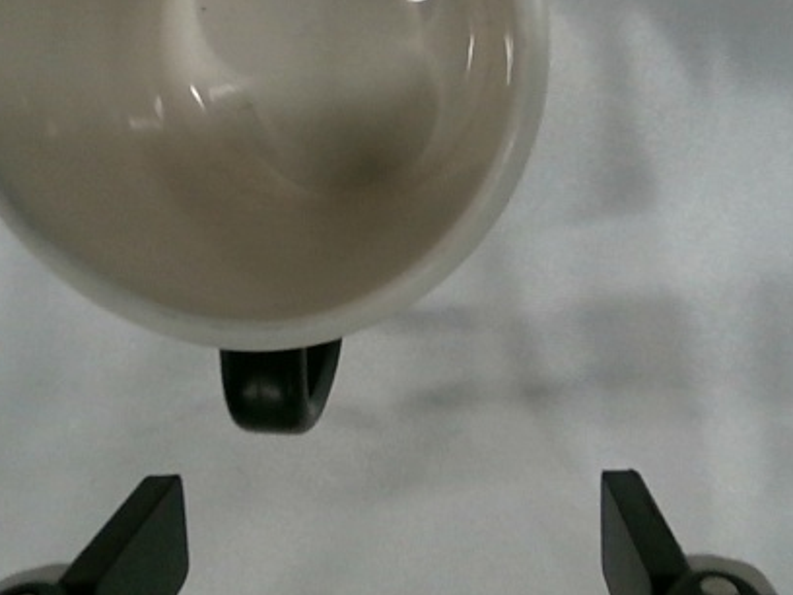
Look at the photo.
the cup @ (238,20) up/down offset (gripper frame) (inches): up 4.2
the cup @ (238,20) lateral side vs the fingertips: left
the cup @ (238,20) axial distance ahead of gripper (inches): 1.8
